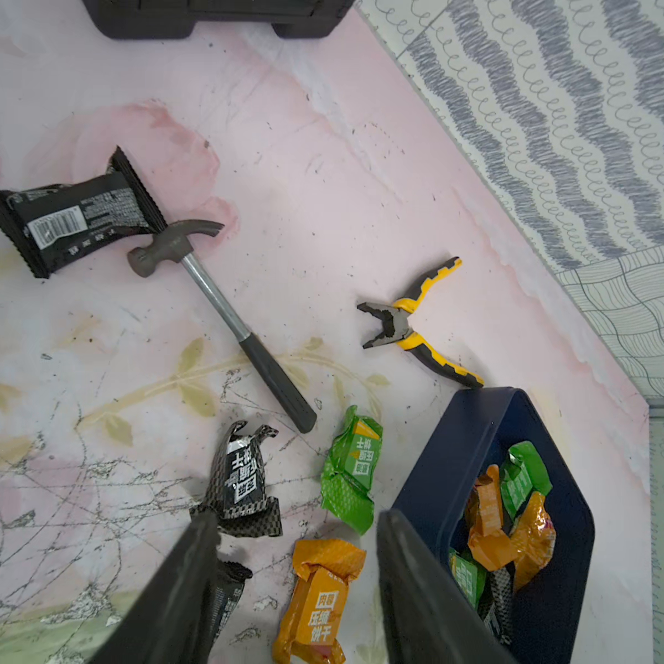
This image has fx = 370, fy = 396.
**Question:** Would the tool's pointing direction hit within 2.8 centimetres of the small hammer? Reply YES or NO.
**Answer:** NO.

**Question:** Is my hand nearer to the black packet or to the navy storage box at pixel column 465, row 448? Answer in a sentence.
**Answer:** For the black packet versus the navy storage box, the item nearer the tool tip is the black packet.

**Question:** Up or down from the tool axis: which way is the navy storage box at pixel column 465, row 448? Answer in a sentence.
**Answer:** In the gripper frame, the vertical direction toward the navy storage box at pixel column 465, row 448 is down.

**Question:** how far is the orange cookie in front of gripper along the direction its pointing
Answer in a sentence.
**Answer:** Depth-wise, along the approach, the orange cookie lies in front of the fingers by 7.9 centimetres.

